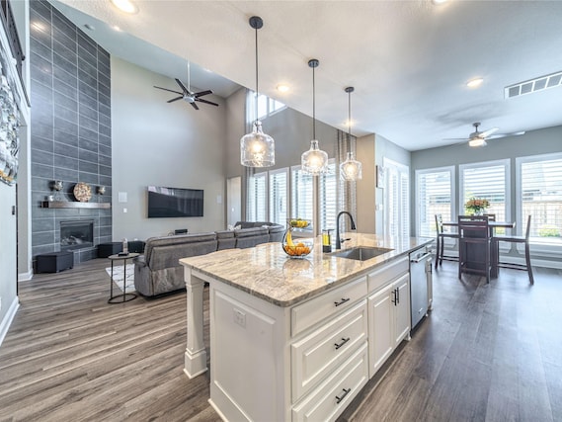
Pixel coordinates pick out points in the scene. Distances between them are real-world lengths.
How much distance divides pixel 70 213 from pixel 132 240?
148 cm

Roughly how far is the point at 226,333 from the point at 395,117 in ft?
13.7

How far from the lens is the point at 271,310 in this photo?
118 centimetres

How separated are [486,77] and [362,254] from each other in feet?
8.54

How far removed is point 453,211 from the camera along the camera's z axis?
572 centimetres

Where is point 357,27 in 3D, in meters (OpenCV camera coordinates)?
(0.67, -1.59, 2.09)

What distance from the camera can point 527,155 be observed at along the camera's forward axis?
476cm

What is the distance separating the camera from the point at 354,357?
1540 mm

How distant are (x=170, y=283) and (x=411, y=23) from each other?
13.1ft

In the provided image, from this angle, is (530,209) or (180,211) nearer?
(530,209)

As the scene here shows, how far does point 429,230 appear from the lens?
6.18m

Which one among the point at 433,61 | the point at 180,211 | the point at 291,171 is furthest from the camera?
the point at 180,211

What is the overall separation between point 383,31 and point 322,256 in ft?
6.76

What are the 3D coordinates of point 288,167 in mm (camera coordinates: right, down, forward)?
(233, -1162, 6564)

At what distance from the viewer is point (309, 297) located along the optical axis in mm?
1230

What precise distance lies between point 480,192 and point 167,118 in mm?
8655

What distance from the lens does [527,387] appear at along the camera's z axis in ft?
5.38

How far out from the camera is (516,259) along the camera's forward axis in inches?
195

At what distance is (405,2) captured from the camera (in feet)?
5.95

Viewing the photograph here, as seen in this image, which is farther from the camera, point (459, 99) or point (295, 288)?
point (459, 99)

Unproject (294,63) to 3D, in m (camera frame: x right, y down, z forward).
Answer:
(0.16, -1.59, 2.64)

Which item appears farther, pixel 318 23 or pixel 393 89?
pixel 393 89

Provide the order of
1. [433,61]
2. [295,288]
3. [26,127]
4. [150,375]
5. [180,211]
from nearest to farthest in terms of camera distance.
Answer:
[295,288] < [150,375] < [433,61] < [26,127] < [180,211]
